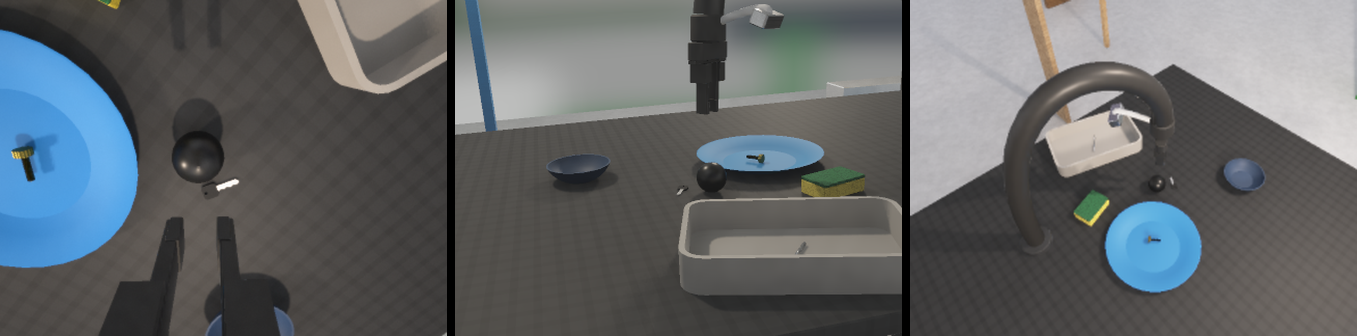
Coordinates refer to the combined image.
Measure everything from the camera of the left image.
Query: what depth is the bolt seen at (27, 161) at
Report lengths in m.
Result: 0.285 metres
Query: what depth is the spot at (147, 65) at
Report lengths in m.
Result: 0.273 metres
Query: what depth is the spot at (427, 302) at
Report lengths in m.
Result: 0.467 metres
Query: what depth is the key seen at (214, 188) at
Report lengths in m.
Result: 0.337 metres
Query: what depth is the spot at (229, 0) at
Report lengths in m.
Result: 0.256 metres
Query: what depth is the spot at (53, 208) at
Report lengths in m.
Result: 0.324 metres
